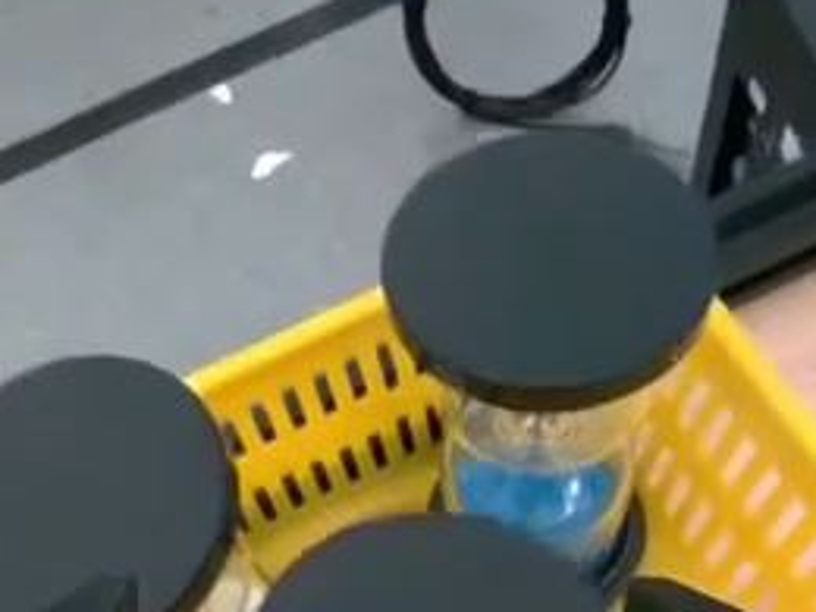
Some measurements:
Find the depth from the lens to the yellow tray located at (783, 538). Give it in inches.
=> About 6.9 inches
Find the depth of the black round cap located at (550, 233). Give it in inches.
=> About 5.5 inches
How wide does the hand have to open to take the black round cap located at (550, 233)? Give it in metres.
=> About 0.044 metres
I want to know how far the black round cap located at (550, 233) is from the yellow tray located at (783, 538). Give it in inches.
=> About 3.0 inches
